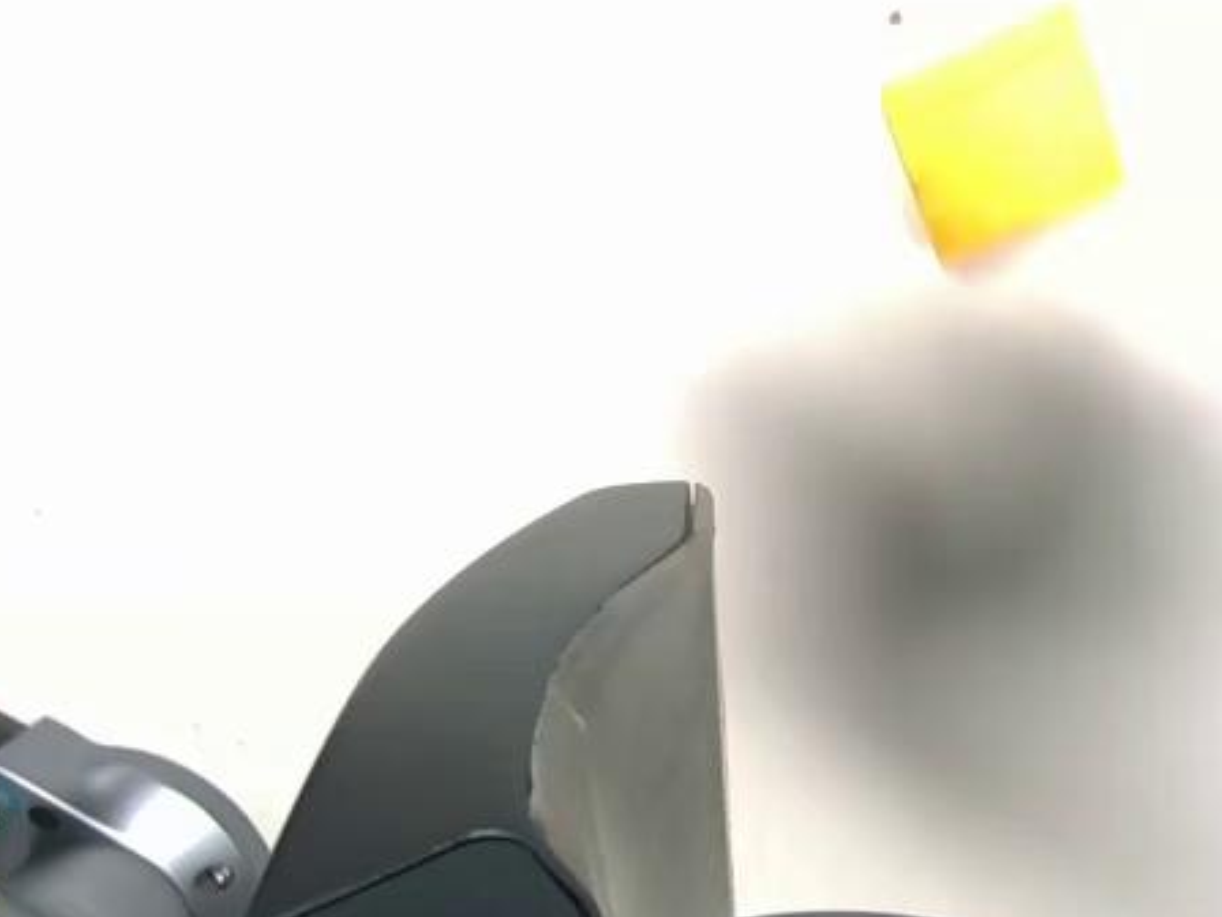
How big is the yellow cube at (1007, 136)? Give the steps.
Physical size ≈ 4.4 cm
Opposite edges: (910, 180), (1099, 95)
Apparent size = √((1099 - 910)² + (180 - 95)²) = 207 px
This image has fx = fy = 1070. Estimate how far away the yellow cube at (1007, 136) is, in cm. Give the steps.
Distance = focal length × physical size / apparent size = 1070 × 4.4 / 207 = 22.7 cm
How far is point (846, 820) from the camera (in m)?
0.343
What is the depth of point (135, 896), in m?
0.362
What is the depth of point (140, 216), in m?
0.300
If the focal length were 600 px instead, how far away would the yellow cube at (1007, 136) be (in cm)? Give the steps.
Distance = focal length × physical size / apparent size = 600 × 4.4 / 207 = 12.8 cm
